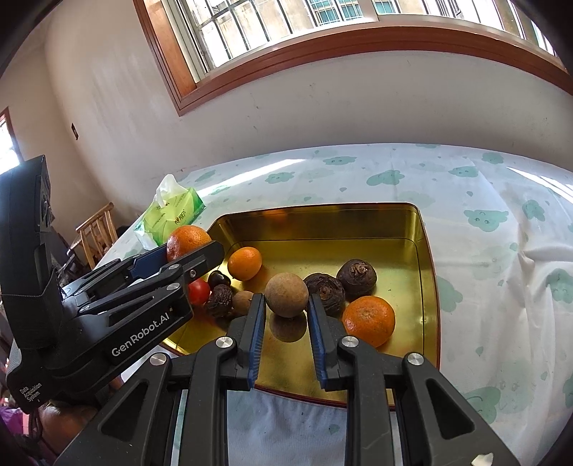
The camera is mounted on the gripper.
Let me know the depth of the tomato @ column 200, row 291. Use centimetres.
21.2 centimetres from the camera.
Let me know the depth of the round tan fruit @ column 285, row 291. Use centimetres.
11.1 centimetres from the camera.
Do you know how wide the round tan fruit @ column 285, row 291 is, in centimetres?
It's about 2.3 centimetres across.
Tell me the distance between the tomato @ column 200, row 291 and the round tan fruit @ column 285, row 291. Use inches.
~5.4 inches
